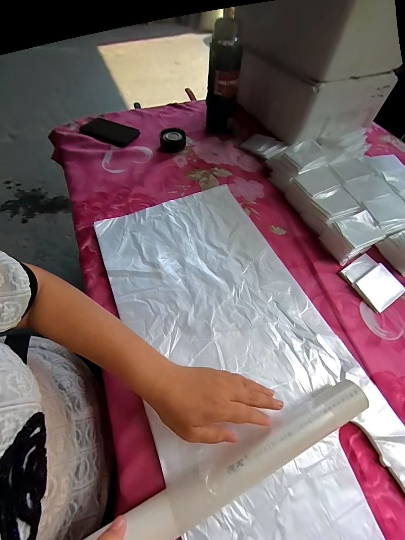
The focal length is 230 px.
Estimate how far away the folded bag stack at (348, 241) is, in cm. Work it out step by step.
Edge pixels: (327, 250), (372, 218)
Actual size ≈ 11.0 cm
Size in the image = √((372 − 327)² + (250 − 218)²) = 55 px
Distance from the camera = focal length × actual size ÷ size in the image = 230 × 11.0 ÷ 55 = 46.0 cm
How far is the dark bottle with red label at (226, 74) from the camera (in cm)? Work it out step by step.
Edge pixels: (228, 16), (219, 132)
Actual size ≈ 29.3 cm
Size in the image = √((228 − 219)² + (132 − 16)²) = 116 px
Distance from the camera = focal length × actual size ÷ size in the image = 230 × 29.3 ÷ 116 = 58.1 cm
